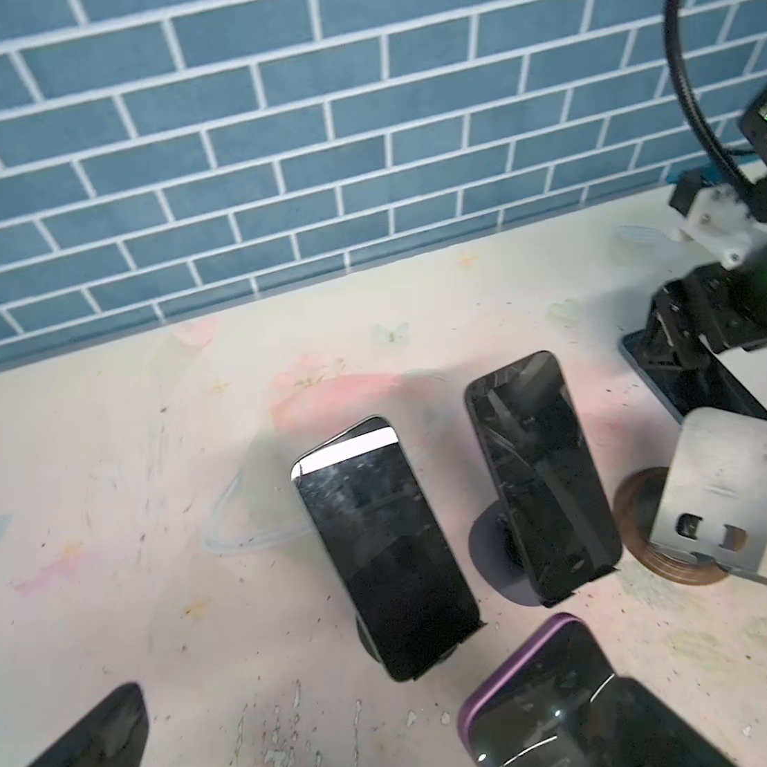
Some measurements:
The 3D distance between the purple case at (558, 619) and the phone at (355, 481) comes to 0.132 m.
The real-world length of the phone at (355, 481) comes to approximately 0.146 m.
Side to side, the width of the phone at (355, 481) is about 0.068 m.
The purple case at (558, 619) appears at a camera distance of 0.202 m.
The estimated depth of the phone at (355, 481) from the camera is 0.284 m.
